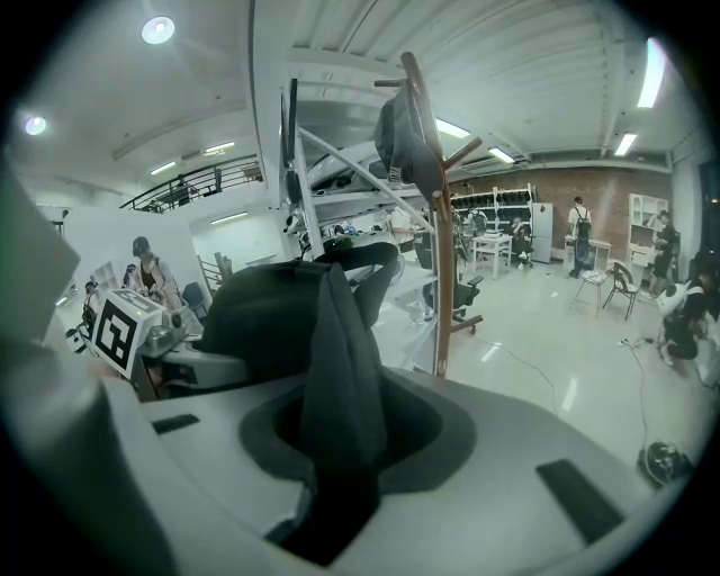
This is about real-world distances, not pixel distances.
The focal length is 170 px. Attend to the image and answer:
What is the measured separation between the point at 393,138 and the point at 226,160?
543.1cm

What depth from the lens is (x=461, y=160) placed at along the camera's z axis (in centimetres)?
26.0

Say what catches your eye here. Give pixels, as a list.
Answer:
- strip light (654, 73)
- round ceiling lamp (156, 29)

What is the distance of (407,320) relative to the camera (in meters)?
1.130

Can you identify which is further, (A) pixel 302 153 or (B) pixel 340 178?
(B) pixel 340 178

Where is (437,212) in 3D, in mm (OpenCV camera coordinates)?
(154, -143, 298)

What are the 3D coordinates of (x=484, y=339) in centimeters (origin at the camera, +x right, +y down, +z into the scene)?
(140.5, 59.9, 158.9)

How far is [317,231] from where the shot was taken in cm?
52.7

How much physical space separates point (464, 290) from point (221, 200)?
545.7 centimetres

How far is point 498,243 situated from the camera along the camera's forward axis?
2616 mm

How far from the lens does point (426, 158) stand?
247 millimetres

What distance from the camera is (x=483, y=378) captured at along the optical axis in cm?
118.2

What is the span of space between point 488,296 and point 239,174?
20.575ft

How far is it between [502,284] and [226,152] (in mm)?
6747

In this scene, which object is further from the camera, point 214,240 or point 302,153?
point 214,240

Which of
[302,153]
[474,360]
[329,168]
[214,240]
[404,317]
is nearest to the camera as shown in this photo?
[302,153]

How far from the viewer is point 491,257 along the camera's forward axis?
10.098 ft

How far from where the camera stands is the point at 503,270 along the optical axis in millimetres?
3031
